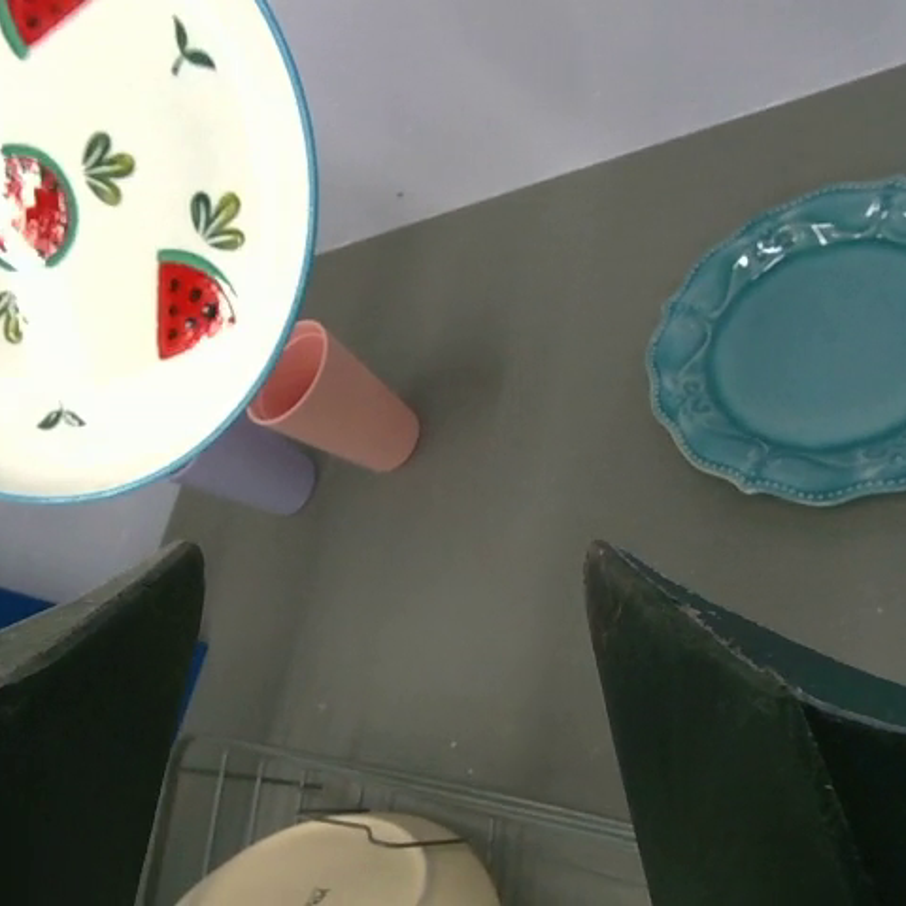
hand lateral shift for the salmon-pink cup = left 60 millimetres
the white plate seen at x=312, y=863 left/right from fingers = left 51 millimetres
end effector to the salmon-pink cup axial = 296 millimetres
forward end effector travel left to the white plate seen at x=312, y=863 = 10 millimetres
